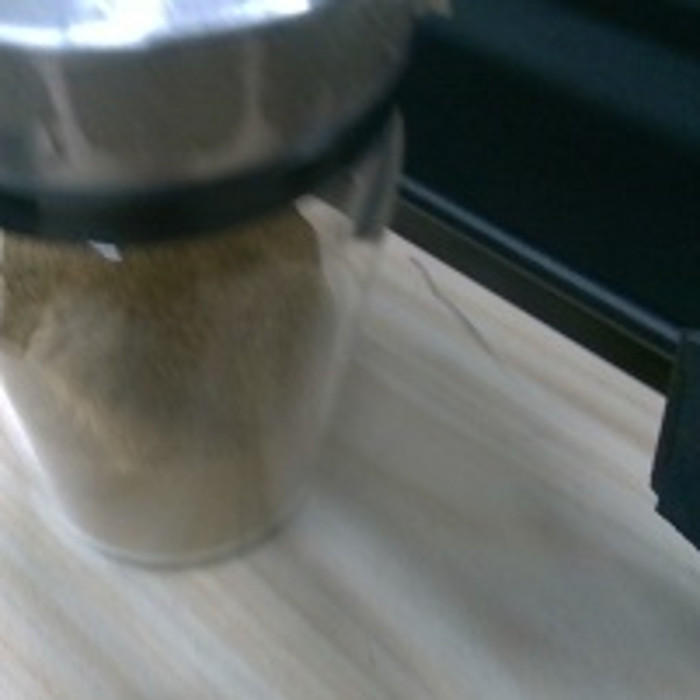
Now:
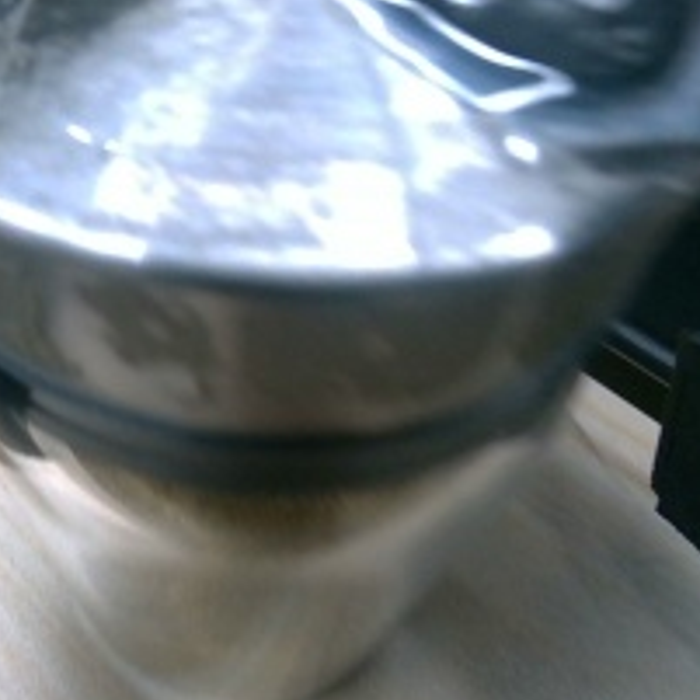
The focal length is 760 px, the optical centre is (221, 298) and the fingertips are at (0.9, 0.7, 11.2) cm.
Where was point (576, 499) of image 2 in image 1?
[471, 392]
